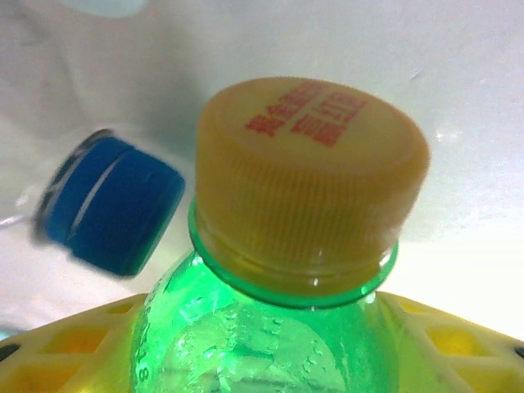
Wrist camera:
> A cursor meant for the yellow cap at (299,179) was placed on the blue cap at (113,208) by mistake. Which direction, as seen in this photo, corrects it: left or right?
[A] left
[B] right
[B] right
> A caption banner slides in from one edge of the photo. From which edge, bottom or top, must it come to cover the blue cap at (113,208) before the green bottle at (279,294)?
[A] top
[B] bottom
[A] top
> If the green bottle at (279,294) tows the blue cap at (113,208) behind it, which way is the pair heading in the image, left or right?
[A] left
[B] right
[B] right
